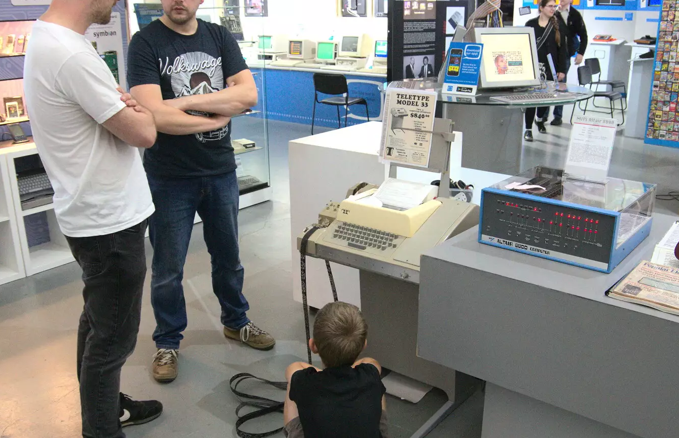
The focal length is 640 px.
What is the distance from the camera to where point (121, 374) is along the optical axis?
9.24 feet

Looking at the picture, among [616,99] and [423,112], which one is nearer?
[423,112]

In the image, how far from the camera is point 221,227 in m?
2.82

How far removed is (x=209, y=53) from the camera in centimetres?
260

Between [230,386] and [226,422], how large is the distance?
0.22 meters

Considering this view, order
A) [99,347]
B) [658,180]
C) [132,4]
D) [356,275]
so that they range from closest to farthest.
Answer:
[99,347] → [356,275] → [132,4] → [658,180]

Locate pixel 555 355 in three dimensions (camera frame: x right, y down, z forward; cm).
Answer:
(62, 39, 181)

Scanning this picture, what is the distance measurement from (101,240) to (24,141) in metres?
2.42

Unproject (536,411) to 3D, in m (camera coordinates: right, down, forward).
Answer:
(0.64, 0.62, 2.04)

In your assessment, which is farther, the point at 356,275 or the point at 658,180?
the point at 658,180

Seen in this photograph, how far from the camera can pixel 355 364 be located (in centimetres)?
209

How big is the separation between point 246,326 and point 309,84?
19.7 ft

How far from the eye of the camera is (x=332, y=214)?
94.1 inches

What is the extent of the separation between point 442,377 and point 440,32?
104 inches

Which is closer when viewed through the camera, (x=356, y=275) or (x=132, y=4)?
(x=356, y=275)

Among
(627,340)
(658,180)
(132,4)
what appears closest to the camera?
(627,340)

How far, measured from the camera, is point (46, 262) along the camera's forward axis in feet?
13.2

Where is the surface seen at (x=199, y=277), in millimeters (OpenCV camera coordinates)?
(-851, 353, 3882)

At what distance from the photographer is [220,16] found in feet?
15.9

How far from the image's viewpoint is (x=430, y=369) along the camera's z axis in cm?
258

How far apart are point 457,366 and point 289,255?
229cm

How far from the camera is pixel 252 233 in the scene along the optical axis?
4637 millimetres

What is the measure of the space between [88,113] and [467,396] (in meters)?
1.81
